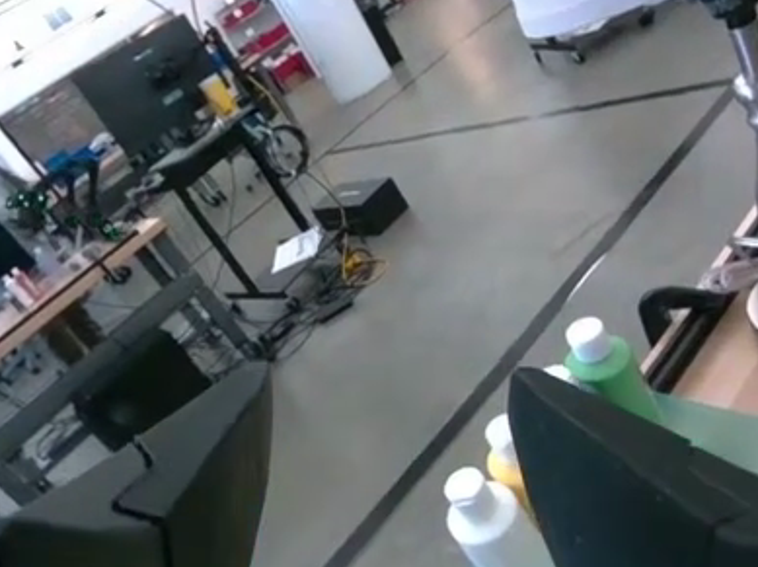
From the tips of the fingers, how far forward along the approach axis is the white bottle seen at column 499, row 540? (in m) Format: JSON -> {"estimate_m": 0.224}
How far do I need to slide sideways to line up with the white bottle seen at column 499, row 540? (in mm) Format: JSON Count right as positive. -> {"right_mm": 94}
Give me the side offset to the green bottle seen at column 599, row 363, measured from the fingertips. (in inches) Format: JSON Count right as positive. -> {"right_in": 7.2}
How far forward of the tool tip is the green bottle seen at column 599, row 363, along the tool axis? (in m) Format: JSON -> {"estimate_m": 0.317}
